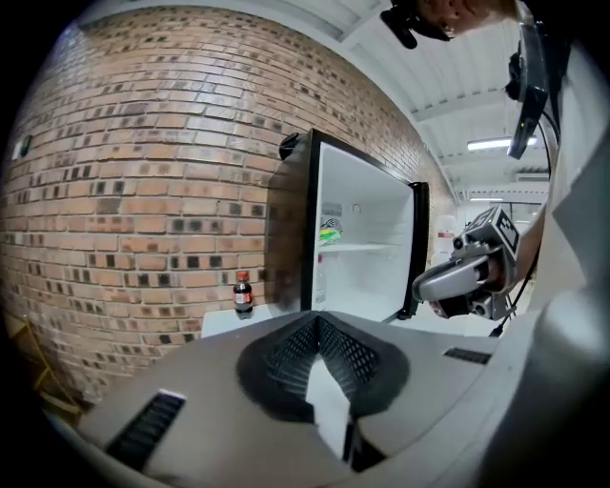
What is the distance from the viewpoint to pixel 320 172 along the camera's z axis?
0.23m

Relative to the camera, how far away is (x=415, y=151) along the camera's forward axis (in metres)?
1.33

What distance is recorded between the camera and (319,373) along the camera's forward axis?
0.24m

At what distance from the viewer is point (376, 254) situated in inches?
21.15

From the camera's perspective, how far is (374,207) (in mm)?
549

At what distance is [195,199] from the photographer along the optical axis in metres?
0.37

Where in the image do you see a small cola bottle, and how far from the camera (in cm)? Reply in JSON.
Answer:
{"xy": [245, 294], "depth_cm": 40.1}

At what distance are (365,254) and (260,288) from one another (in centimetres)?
44.1

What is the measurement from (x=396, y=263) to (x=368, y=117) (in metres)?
1.01

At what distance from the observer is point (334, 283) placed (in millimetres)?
524

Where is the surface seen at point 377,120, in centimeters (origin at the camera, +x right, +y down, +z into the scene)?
(48.3, -92.0, 87.6)

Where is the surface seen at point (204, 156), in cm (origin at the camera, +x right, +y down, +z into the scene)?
(-36.7, -27.3, 36.9)

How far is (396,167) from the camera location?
1.02 m

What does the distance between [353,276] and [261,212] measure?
0.44 metres

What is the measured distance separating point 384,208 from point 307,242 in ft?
1.35

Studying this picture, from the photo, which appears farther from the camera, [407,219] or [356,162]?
[407,219]

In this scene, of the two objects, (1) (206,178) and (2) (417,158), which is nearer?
(1) (206,178)

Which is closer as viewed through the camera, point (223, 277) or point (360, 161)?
point (360, 161)
